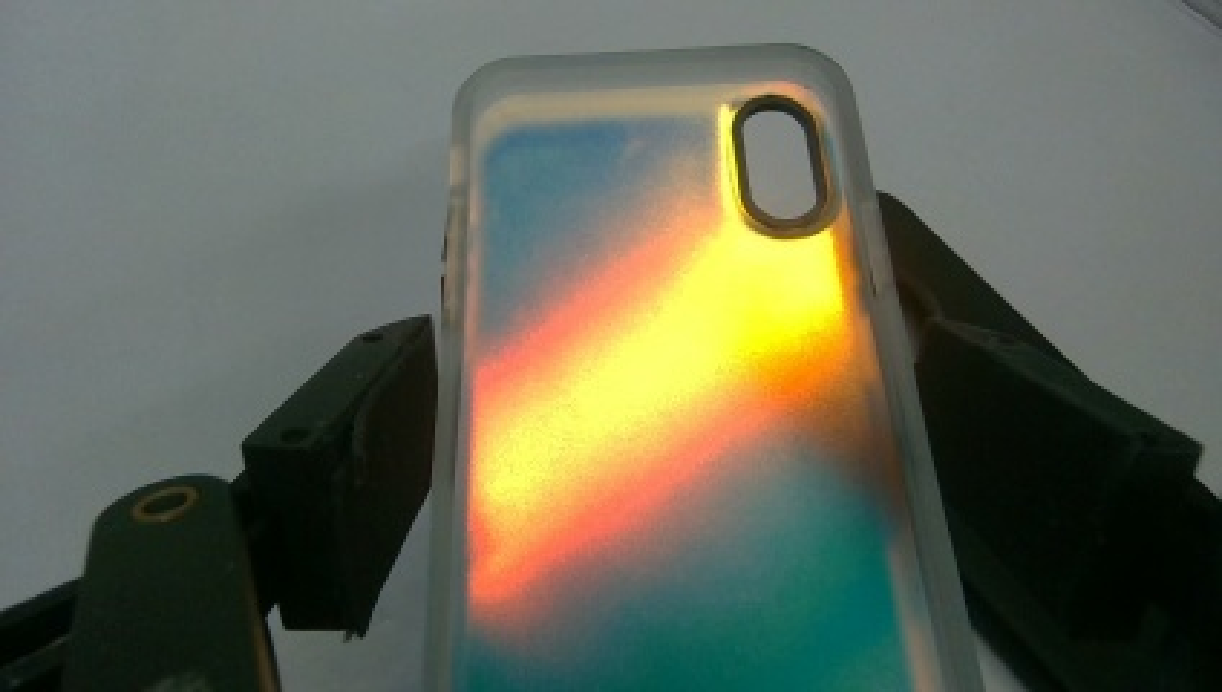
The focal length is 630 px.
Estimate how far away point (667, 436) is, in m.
0.09
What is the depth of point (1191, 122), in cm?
24.6
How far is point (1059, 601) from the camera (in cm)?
7.3
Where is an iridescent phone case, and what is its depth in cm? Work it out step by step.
Position in the image: (690, 526)
Opposite edges: (442, 367), (909, 367)
Apparent size = 909 - 442 = 467 px
Actual size ≈ 6.5 cm
Depth = focal length × actual size / apparent size = 630 × 6.5 / 467 = 8.8 cm
